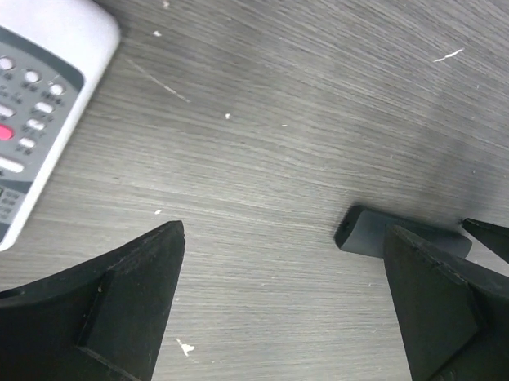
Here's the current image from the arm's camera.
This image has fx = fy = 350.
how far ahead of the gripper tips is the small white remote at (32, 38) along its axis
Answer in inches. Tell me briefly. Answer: The approach-axis offset between the TCP and the small white remote at (32, 38) is 2.3 inches.
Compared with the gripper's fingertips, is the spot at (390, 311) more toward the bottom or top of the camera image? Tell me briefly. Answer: The spot at (390, 311) is nearer the bottom of the camera image than the gripper's fingertips.
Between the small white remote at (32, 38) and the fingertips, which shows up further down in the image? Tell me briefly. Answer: In the image, the fingertips appear further down.
